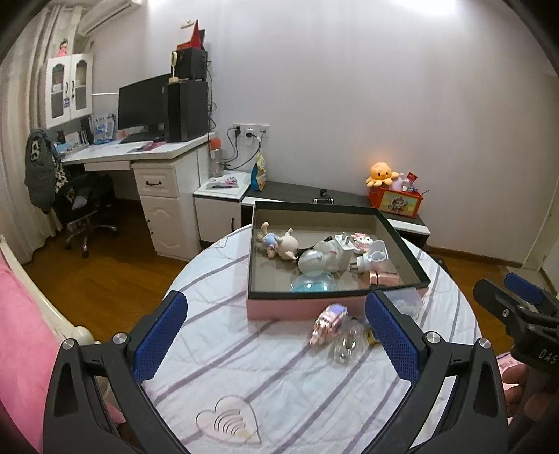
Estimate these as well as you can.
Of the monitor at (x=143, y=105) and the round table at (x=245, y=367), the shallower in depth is the round table.
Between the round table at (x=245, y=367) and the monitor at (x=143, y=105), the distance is one thousand six hundred thirty-five millimetres.
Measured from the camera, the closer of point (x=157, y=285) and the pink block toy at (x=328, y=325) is the pink block toy at (x=328, y=325).
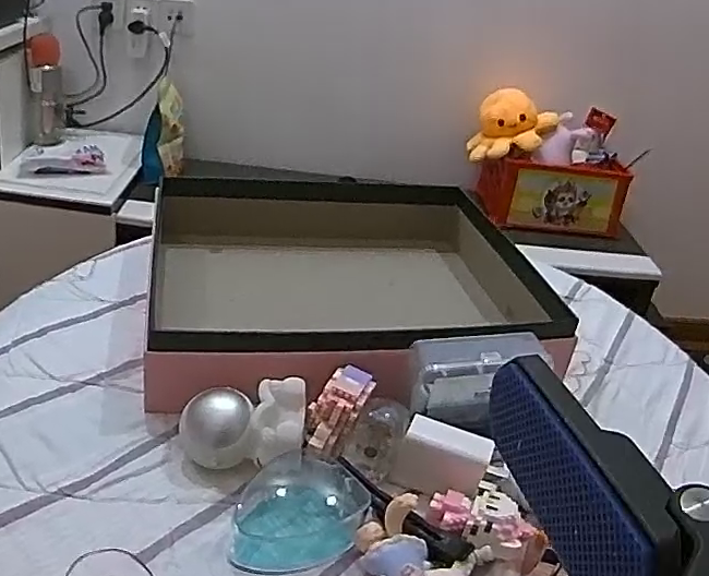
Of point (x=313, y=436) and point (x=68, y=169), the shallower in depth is point (x=313, y=436).
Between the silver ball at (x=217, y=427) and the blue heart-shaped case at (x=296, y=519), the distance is sixty-five millimetres.
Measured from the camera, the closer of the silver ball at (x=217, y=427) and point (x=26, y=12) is the silver ball at (x=217, y=427).
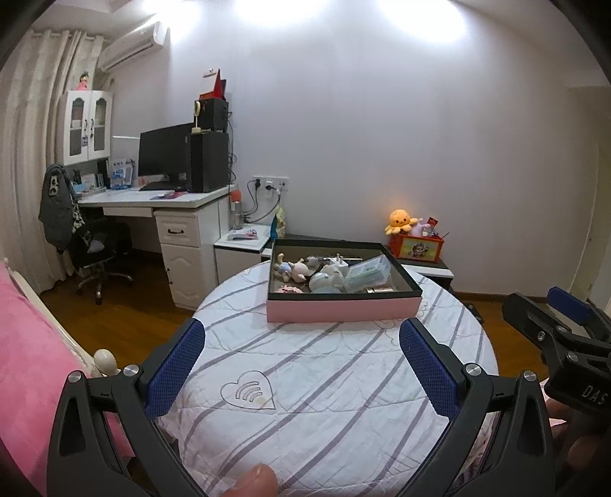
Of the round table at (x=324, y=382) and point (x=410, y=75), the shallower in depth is the round table at (x=324, y=382).
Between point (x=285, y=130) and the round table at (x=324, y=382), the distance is one thousand four hundred seventy-six millimetres.
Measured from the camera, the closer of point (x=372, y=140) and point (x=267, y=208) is point (x=372, y=140).
